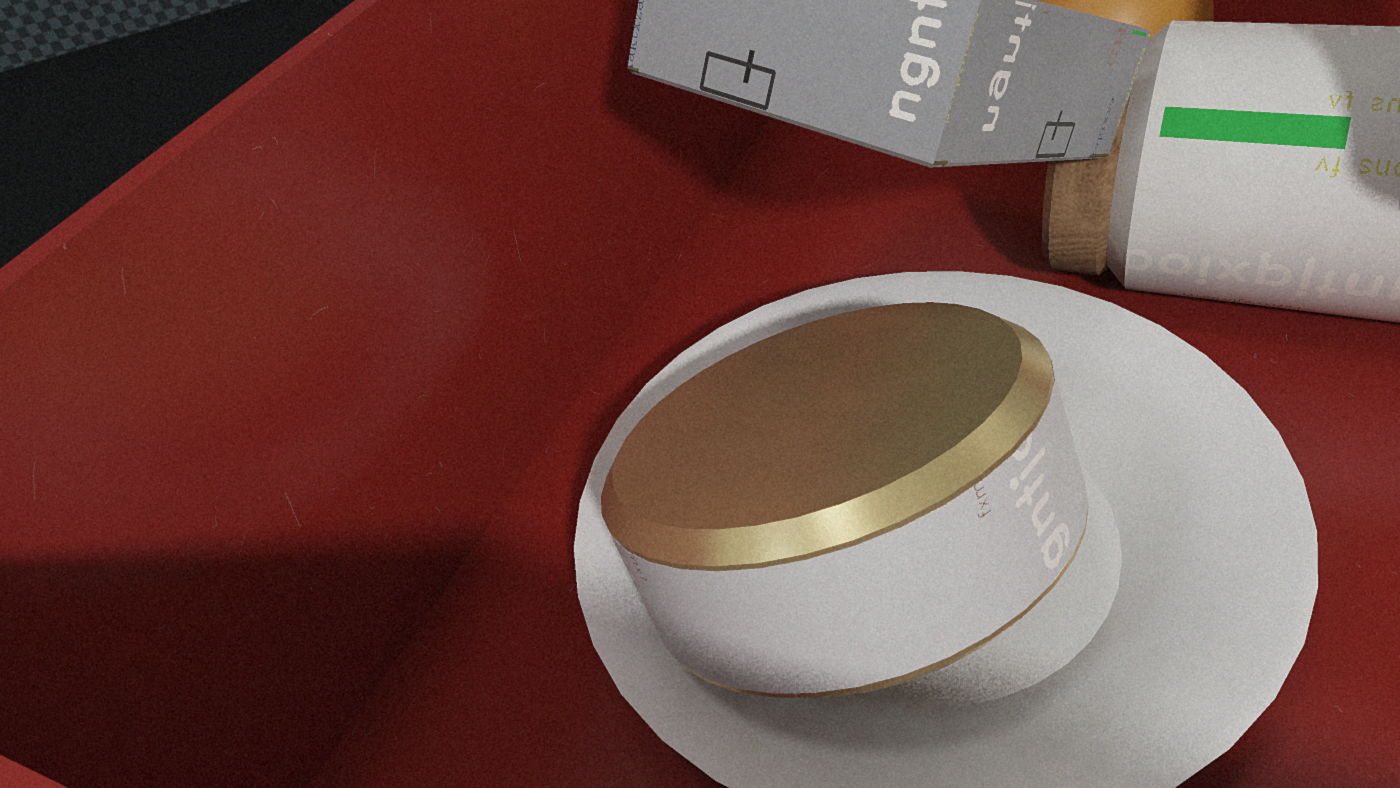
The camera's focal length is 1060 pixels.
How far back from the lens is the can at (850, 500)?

approx. 157mm

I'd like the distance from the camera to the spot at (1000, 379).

approx. 173mm

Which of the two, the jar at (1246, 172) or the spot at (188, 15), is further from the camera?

the spot at (188, 15)

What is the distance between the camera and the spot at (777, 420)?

approx. 190mm

